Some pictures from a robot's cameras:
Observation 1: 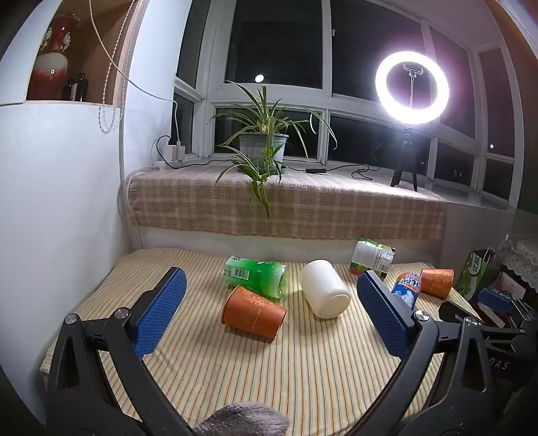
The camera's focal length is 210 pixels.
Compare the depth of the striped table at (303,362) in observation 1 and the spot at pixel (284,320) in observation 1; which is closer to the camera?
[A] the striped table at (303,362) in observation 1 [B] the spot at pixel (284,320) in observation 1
A
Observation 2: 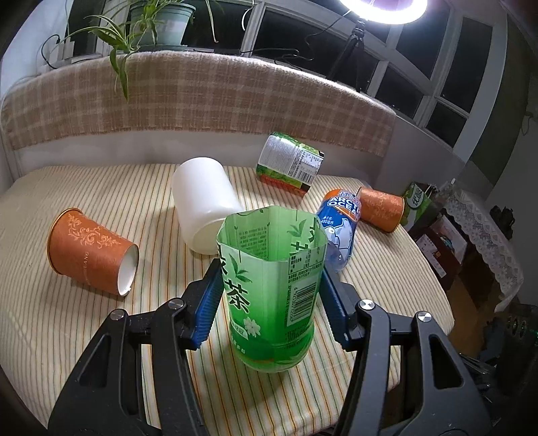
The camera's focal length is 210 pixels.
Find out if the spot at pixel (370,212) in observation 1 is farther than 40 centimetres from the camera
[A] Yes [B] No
A
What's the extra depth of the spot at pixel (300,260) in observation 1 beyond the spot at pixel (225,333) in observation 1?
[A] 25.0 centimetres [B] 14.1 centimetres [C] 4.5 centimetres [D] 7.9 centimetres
A
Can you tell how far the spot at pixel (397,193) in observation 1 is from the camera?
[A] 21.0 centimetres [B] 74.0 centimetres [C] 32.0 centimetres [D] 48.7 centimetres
D
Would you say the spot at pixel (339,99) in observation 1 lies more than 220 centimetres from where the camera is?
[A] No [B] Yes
A
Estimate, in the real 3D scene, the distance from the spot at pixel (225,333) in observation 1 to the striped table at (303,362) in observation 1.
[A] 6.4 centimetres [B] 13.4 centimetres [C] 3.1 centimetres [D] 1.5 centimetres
B
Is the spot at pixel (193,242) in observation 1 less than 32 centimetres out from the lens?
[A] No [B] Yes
A
